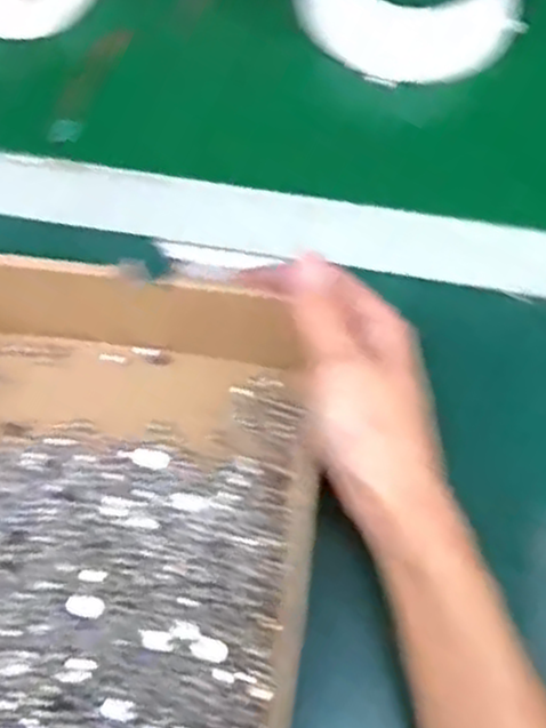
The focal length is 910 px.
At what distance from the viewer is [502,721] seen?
0.35 meters

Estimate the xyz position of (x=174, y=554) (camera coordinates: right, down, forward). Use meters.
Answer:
(-0.045, 0.088, 0.427)

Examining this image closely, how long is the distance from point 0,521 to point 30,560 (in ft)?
0.08

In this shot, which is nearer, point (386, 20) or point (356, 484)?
point (356, 484)

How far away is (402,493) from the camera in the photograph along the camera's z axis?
373 mm

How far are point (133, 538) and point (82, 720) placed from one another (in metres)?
0.08

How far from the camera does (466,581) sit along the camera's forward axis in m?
0.37

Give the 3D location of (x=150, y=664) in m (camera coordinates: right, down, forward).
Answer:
(-0.054, 0.131, 0.407)

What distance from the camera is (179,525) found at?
43.3 cm

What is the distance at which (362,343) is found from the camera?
0.38 meters

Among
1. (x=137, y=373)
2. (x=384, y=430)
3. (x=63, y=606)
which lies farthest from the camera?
(x=137, y=373)

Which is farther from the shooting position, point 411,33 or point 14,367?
point 411,33

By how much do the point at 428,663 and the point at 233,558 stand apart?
106mm

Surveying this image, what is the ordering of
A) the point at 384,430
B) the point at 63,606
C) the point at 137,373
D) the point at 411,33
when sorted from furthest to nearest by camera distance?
the point at 411,33 > the point at 137,373 > the point at 63,606 > the point at 384,430

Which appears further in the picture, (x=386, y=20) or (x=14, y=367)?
(x=386, y=20)

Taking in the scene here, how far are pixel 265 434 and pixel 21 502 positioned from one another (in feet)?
0.39

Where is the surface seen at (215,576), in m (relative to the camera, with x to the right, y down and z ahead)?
(-0.026, 0.097, 0.424)

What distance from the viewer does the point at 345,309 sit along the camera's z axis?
38.8 centimetres

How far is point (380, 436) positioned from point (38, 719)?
19.2 centimetres

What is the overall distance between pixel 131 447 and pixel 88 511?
0.04 m

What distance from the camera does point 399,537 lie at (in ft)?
1.22

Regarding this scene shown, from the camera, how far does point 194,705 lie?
40.3 centimetres

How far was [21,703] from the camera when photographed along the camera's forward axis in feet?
1.32
